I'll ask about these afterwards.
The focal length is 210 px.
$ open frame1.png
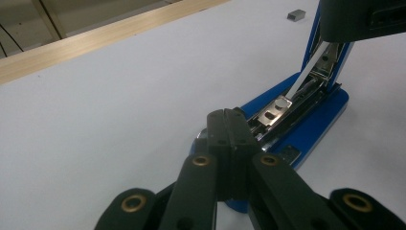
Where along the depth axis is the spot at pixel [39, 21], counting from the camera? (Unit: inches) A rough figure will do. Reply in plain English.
41 in.
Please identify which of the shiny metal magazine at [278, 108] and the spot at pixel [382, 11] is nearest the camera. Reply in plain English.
The nearer one is the spot at pixel [382, 11].
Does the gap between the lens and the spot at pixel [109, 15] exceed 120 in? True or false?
false
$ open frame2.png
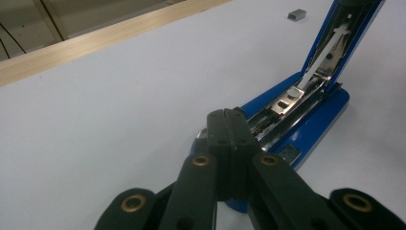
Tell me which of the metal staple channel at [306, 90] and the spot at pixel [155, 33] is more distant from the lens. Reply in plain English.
It would be the spot at pixel [155, 33].
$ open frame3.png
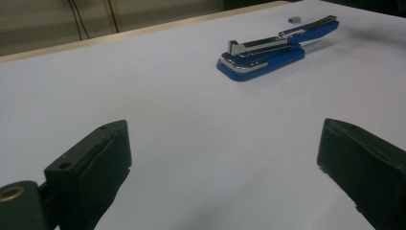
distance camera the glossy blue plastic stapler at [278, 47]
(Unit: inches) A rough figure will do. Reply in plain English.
Close to 11 in.
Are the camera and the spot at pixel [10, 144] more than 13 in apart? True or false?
false
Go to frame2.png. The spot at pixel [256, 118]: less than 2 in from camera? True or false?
false
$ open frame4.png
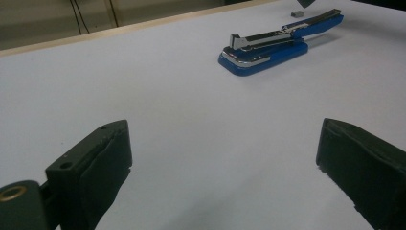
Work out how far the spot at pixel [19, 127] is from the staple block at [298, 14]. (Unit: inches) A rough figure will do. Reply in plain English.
That's roughly 19 in.
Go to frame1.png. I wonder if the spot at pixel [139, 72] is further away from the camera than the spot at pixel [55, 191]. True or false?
true
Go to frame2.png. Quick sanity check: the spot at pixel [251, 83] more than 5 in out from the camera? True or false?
true
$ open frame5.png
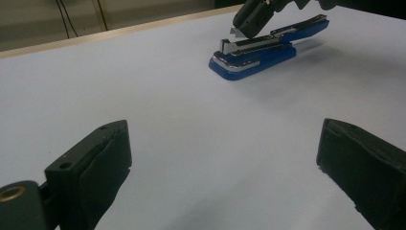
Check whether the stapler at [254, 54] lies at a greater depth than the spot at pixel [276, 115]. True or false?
true
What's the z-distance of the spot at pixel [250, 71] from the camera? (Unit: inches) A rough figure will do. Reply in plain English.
Around 10 in.
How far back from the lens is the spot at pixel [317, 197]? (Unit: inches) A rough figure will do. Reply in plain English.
Roughly 6 in from the viewpoint.
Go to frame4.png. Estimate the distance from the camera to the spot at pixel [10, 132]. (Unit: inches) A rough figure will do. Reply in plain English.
7 in from the camera.
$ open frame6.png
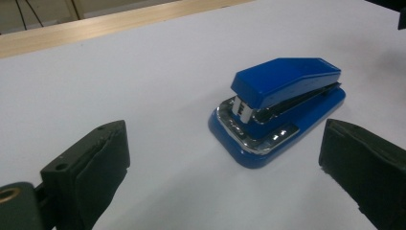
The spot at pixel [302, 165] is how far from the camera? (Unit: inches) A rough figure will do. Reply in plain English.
Approximately 6 in.
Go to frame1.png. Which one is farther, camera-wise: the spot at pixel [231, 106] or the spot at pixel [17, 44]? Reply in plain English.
The spot at pixel [17, 44] is further away.
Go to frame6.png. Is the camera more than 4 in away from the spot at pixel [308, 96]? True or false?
true
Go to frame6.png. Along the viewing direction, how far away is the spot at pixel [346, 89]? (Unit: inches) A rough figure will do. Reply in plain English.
I'd estimate 8 in.
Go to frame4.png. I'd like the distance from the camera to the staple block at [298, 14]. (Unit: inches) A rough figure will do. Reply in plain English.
About 17 in from the camera.
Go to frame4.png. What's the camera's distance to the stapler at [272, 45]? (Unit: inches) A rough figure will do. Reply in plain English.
Roughly 11 in from the viewpoint.
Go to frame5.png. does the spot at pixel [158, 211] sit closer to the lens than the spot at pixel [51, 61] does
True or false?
true
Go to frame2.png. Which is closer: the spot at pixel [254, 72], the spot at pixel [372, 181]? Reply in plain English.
The spot at pixel [372, 181], it seems.
